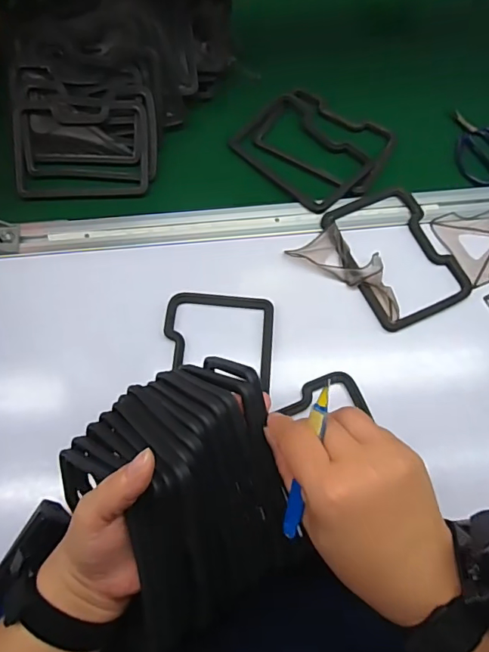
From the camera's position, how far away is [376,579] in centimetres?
27.0

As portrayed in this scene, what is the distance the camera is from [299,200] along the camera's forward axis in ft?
1.752

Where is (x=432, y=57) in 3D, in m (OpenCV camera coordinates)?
(0.463, -0.660, 1.217)

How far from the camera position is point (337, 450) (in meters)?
0.278

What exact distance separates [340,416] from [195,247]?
0.904 feet

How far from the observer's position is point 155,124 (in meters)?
0.542

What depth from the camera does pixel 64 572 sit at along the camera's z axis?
0.306m

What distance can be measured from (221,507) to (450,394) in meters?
0.262

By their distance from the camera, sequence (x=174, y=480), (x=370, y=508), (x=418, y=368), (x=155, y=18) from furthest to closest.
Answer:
(x=155, y=18)
(x=418, y=368)
(x=174, y=480)
(x=370, y=508)

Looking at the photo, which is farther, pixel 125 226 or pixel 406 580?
pixel 125 226

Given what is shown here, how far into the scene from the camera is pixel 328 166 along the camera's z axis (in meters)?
0.572

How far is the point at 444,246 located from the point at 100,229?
1.203 feet

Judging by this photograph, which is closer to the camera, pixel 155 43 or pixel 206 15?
pixel 155 43

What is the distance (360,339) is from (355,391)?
0.055 meters

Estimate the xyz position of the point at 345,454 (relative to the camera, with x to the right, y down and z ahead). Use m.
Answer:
(0.058, 0.073, 0.275)

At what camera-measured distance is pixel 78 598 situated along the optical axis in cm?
30.8

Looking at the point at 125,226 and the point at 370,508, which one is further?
the point at 125,226

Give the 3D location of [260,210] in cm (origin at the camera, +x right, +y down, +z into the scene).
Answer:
(1.8, -13.0, 54.7)

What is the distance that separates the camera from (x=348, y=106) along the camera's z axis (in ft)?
4.520

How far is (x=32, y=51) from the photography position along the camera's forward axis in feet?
1.730

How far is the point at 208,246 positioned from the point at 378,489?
0.326 metres

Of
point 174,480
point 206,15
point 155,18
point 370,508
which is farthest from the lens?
point 206,15

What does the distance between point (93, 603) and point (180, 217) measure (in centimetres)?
38.4
